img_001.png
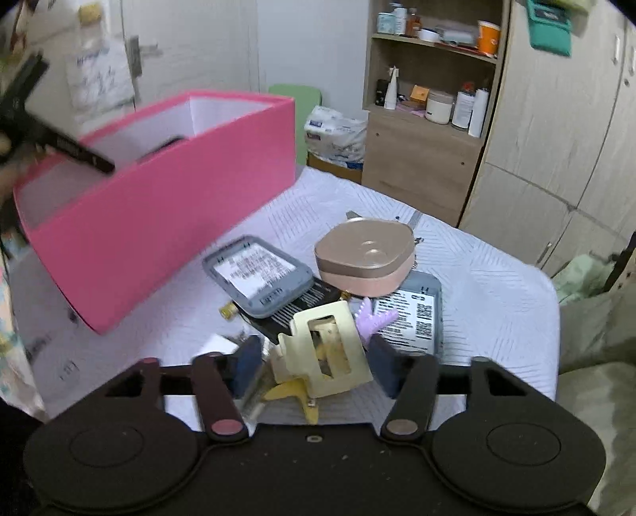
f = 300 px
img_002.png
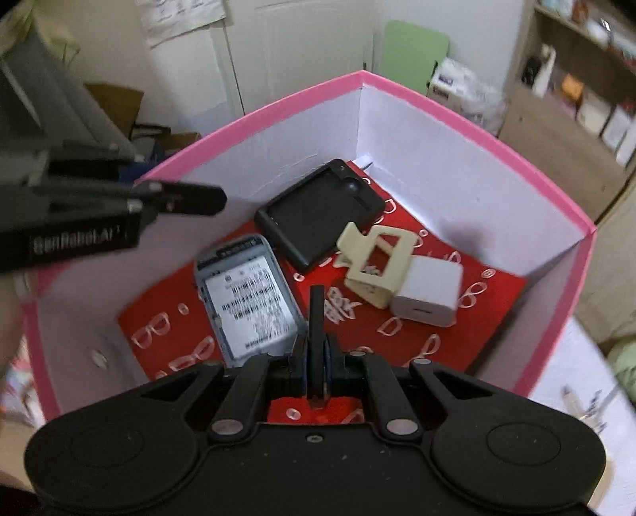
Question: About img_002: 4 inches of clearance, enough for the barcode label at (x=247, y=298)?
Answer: yes

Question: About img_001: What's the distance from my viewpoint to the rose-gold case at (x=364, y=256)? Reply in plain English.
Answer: The range from the camera to the rose-gold case at (x=364, y=256) is 8.5 inches.

